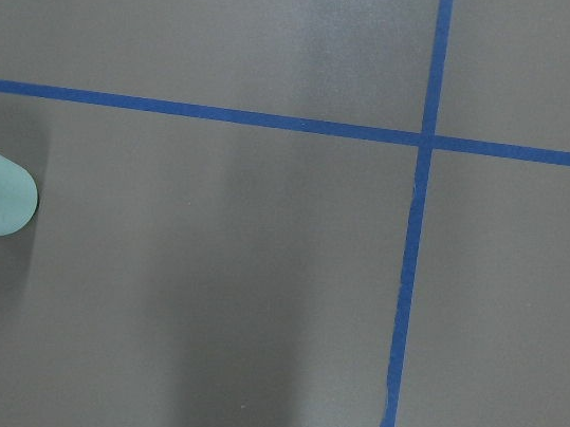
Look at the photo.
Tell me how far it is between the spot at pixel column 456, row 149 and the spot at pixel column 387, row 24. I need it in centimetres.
11.2 cm

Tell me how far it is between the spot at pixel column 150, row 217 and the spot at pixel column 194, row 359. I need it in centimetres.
11.5 cm

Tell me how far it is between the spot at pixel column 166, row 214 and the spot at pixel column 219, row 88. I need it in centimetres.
10.8 cm

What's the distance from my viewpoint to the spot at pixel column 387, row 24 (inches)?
15.1 in

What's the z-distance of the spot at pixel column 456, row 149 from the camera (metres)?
0.375 m

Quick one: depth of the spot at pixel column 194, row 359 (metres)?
0.372 m

